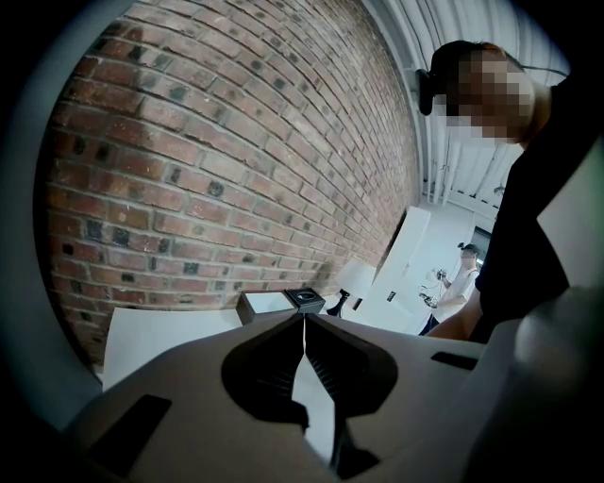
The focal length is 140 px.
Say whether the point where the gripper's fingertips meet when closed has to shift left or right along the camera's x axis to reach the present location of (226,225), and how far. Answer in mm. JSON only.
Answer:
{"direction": "left", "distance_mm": 222}

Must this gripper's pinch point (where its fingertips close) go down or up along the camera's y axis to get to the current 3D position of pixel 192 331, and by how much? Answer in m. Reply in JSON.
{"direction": "down", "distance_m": 0.223}

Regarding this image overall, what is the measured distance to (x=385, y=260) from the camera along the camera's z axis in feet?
5.722

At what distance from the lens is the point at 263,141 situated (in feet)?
1.125

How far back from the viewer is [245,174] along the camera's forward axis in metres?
0.356

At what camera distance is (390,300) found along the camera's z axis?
1.475 metres

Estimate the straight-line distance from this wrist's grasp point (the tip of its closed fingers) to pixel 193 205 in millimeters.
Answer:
369

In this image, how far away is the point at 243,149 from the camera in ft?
1.054

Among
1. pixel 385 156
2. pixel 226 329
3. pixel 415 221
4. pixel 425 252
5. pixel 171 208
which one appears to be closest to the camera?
pixel 171 208

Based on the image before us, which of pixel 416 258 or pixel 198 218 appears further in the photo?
pixel 416 258

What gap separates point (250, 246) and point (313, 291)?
46.4 centimetres

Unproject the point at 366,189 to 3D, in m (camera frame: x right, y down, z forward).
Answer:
(0.396, -0.320, 0.783)

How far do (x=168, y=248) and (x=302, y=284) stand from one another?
0.618 meters

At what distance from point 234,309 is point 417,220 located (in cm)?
199.0

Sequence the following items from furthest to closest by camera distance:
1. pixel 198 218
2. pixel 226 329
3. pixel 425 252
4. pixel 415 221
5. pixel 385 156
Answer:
pixel 425 252 → pixel 415 221 → pixel 385 156 → pixel 226 329 → pixel 198 218

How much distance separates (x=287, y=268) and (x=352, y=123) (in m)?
0.722

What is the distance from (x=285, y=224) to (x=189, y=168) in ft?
1.141

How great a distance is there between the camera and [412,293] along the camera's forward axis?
2.008m

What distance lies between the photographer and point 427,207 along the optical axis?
2.124 meters

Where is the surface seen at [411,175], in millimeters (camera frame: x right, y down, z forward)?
(1335, -798, 1363)

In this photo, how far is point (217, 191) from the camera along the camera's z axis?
328 mm

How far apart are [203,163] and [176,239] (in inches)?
8.08

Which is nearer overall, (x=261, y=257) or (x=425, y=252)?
(x=261, y=257)

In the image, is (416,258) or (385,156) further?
(416,258)

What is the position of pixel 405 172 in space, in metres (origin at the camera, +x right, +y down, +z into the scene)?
(1.047, -0.703, 1.153)

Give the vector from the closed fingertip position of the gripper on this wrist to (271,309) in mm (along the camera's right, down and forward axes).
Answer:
(-115, 192, 369)

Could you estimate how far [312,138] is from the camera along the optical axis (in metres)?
0.430
